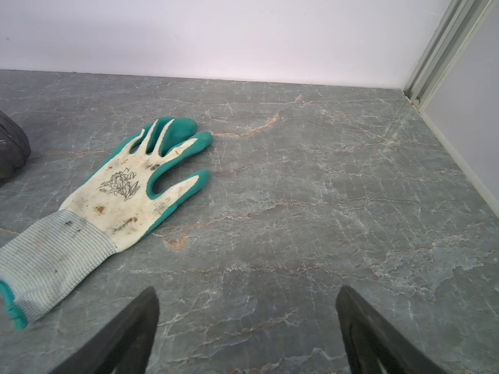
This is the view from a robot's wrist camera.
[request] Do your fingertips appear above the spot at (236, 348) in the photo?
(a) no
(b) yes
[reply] (b) yes
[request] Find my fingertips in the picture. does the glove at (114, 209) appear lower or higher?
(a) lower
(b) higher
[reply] (b) higher
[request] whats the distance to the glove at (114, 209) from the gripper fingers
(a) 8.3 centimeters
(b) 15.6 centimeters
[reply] (b) 15.6 centimeters
